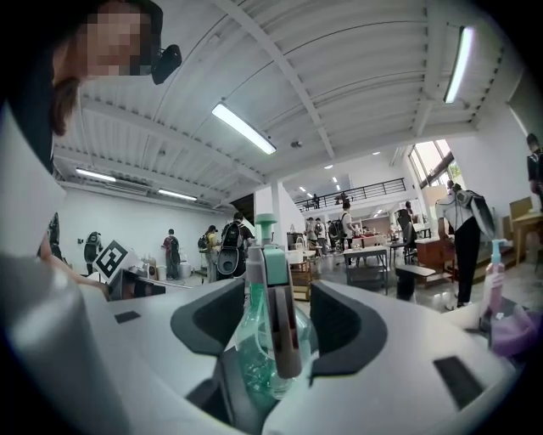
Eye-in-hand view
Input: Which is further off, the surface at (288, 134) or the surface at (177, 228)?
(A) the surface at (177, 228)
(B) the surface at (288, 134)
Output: (A)
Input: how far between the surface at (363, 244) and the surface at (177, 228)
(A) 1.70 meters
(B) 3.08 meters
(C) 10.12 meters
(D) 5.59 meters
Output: (D)
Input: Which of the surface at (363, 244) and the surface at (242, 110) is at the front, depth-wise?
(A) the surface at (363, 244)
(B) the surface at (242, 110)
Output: (B)
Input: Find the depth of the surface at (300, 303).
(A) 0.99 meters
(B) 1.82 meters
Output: (B)
